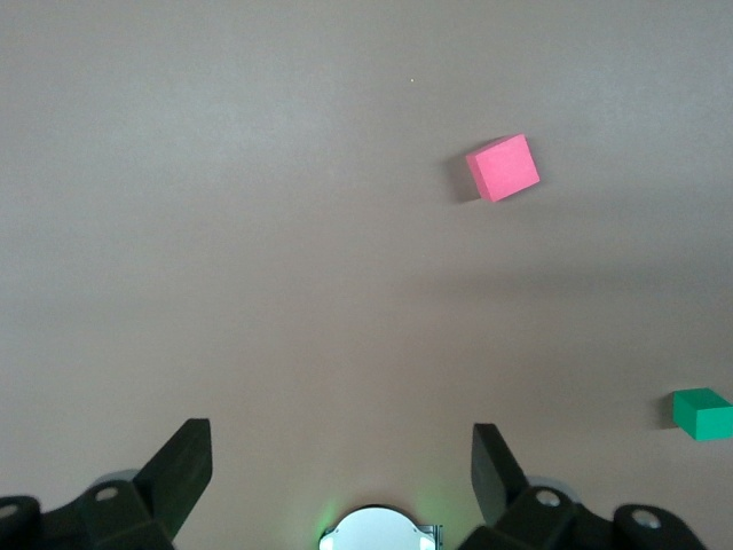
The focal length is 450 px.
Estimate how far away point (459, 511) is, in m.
0.713
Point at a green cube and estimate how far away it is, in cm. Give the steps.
Location: (701, 411)
Opposite edges: (703, 389), (703, 440)
Apparent size = 440 - 389 = 51 px
Real size ≈ 7.2 cm
Distance = focal length * real size / apparent size = 450 * 7.2 / 51 = 63.5 cm
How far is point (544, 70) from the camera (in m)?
0.535
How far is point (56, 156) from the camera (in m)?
0.581
